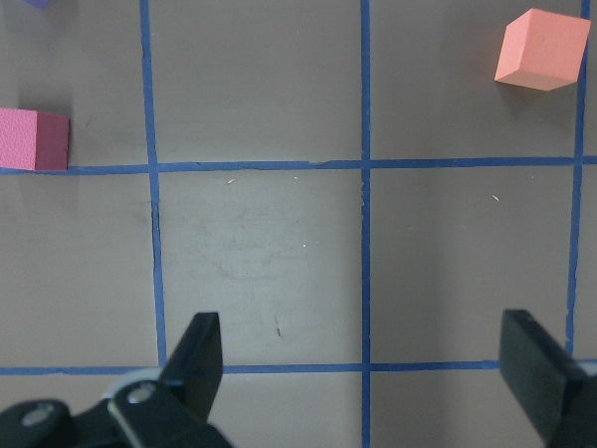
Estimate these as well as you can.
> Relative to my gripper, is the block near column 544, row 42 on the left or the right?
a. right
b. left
a. right
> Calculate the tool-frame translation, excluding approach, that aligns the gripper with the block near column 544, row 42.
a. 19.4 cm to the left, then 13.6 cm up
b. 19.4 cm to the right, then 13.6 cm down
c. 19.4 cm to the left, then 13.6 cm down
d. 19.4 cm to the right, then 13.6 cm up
d. 19.4 cm to the right, then 13.6 cm up
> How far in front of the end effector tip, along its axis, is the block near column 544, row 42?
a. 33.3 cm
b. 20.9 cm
a. 33.3 cm
